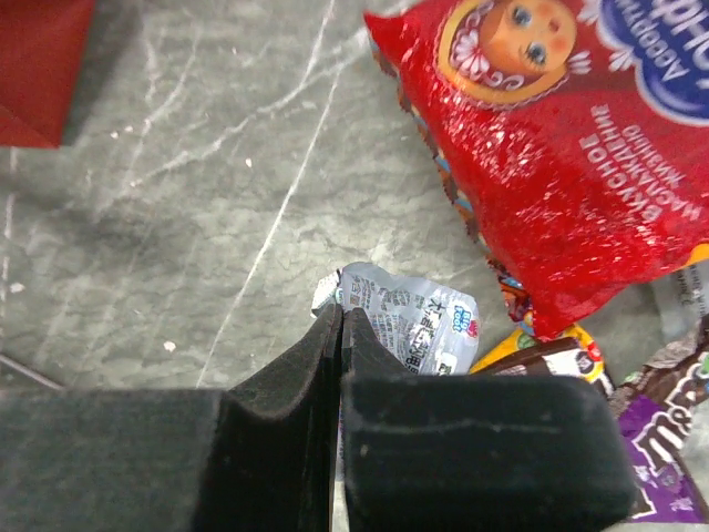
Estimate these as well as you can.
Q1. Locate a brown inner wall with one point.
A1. I don't see any brown inner wall in this image.

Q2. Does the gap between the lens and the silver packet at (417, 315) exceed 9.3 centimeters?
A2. yes

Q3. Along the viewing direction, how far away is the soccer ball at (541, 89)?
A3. The camera can't see the soccer ball from here.

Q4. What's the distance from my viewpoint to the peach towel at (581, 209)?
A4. The camera can't see the peach towel from here.

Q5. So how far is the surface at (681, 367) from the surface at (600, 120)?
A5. approx 13.8 centimeters

